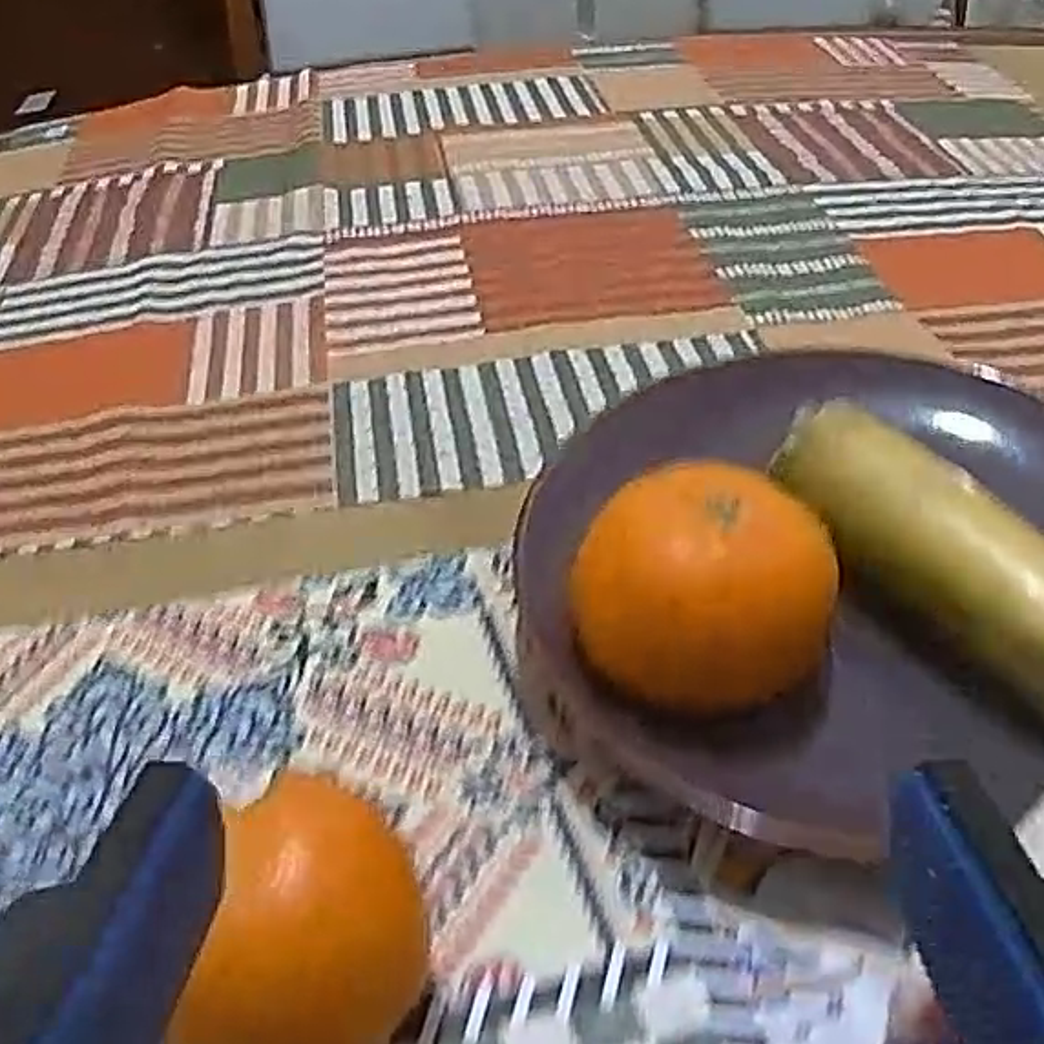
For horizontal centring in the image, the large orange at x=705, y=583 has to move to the left.
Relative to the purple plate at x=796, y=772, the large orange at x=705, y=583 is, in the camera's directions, 0.02 m to the left, 0.05 m up and 0.01 m back.
